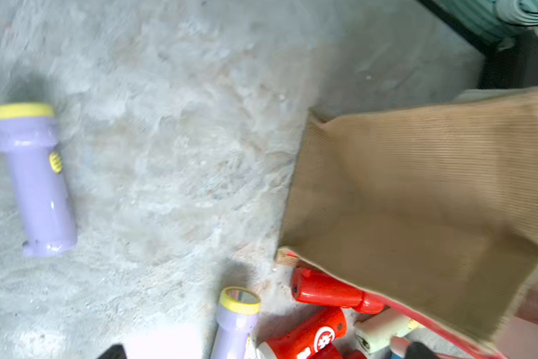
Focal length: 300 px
<question>In a copy of this image mirrored left-to-right, is the red flashlight at (316, 288) to the left or right of the lilac plastic flashlight at (24, 131)?</question>
<answer>Left.</answer>
<question>After the wrist spins the camera 180 degrees about its viewing axis, where does the lilac plastic flashlight at (24, 131) appear, left or right?</question>
<answer>Right.</answer>
<question>In OpenGL-style texture coordinates with v = 0 at the bottom of the image, which has the greater v, the red flashlight at (316, 288) or the lilac plastic flashlight at (24, 131)?</question>
<answer>The lilac plastic flashlight.</answer>
<question>If the red flashlight at (316, 288) were picked up and set down right beside the lilac plastic flashlight at (24, 131), would it have moved mostly toward the camera or away from the camera?</question>
<answer>Toward the camera.</answer>
<question>A rangefinder aimed at the lilac plastic flashlight at (24, 131) accidentally measured the red flashlight at (316, 288) instead. Is the resulting reading for the lilac plastic flashlight at (24, 131) too high or too low?</question>
<answer>Too high.</answer>
